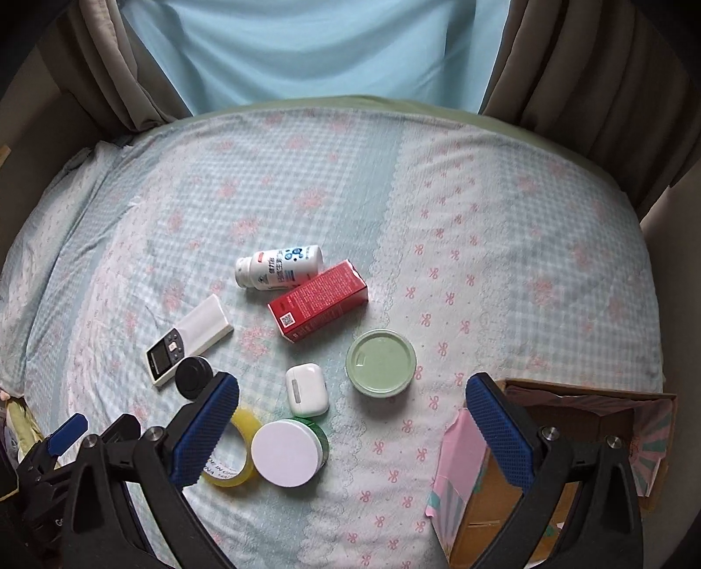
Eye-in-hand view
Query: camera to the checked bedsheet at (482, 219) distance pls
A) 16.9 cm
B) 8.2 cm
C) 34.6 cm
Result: C
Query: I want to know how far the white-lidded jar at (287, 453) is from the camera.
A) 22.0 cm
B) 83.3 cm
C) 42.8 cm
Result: A
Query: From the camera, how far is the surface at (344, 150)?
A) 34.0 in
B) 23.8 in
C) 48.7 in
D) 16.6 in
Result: D
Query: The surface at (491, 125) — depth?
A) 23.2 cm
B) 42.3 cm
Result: B
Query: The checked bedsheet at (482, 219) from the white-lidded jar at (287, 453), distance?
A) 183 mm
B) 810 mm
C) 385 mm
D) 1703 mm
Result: C
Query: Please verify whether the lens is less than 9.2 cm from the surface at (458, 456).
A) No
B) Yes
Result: A
